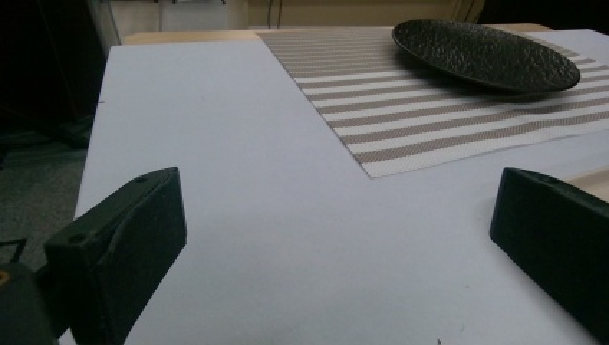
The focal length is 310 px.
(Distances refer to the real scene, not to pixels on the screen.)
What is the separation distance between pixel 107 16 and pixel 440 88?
5.439 feet

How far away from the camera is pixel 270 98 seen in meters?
0.279

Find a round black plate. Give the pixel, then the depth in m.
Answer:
[484, 51], 0.400 m

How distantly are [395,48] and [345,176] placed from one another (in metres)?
0.273

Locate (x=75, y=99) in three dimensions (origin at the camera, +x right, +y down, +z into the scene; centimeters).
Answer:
(-84.7, -26.9, 114.1)

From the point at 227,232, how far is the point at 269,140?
87mm

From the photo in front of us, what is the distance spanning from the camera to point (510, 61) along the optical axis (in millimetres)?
383

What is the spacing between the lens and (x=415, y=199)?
0.201 m

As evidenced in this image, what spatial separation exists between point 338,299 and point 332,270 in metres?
0.015

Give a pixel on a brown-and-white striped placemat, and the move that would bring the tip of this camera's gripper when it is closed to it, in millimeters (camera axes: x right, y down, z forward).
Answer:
(430, 122), offset (101, -46, 163)

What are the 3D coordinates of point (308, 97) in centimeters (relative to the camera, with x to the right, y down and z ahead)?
(0.3, -7.0, 28.8)

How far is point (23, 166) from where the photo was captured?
109.3cm

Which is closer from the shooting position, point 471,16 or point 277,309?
point 277,309

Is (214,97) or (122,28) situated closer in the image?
(214,97)

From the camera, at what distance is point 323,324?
0.139 m

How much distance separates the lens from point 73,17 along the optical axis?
3.472 feet

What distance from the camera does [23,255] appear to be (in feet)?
2.802

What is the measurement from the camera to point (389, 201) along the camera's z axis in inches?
7.78

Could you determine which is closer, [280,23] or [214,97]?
[214,97]
